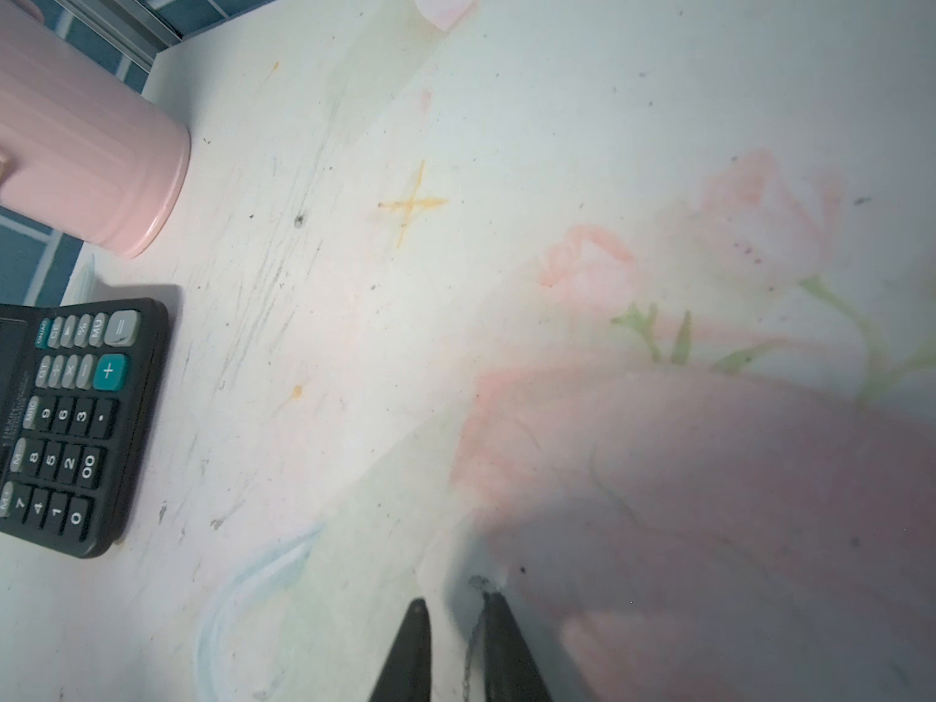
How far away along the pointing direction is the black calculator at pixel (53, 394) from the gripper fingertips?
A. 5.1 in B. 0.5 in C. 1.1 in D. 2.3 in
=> A
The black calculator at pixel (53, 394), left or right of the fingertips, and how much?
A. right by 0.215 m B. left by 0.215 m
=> B
